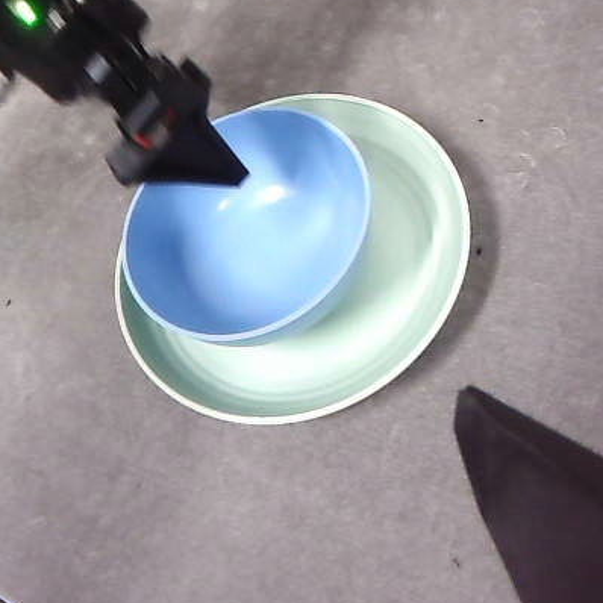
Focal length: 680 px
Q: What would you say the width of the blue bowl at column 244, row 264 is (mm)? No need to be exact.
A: 130
